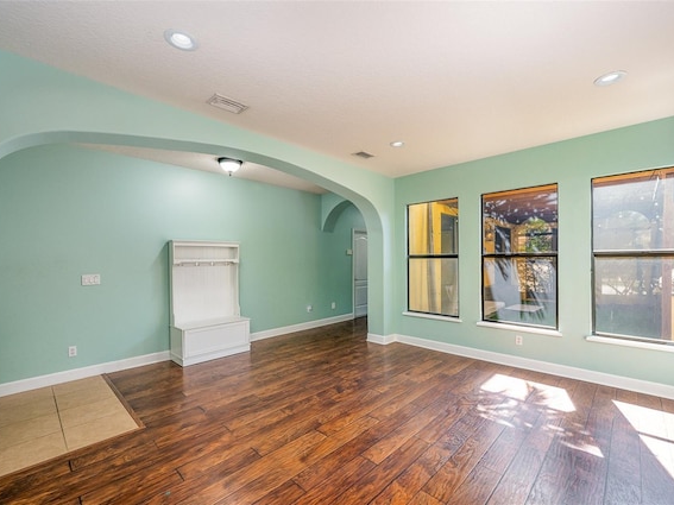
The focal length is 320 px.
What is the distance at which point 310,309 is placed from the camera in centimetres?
636

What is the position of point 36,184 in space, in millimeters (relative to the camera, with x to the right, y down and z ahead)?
(-3344, -752, 3617)

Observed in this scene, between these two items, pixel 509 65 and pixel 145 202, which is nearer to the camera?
pixel 509 65

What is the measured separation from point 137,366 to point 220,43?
4.03 meters

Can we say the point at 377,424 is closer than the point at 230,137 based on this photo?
Yes

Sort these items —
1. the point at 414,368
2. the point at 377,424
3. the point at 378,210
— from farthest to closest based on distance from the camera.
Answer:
the point at 378,210 > the point at 414,368 > the point at 377,424

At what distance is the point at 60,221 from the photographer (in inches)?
148

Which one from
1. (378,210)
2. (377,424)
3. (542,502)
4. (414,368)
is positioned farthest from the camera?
(378,210)

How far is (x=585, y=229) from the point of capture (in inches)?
135

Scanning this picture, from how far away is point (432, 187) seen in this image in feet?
15.6

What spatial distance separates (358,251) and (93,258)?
486cm

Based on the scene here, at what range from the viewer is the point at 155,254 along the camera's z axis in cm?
446

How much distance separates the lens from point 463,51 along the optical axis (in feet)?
6.62

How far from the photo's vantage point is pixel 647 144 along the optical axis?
306 cm

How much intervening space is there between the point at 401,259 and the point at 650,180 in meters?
3.05

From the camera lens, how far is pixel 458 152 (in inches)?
157

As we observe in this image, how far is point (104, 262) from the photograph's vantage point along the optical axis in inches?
159

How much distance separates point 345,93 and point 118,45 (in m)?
1.52

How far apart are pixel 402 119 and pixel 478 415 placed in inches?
109

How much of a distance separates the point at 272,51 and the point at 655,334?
14.1 ft

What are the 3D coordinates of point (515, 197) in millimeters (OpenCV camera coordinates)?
(2297, -700, 4041)

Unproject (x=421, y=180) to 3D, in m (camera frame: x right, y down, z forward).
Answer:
(1.31, -1.11, 4.88)

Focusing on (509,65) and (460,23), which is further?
(509,65)
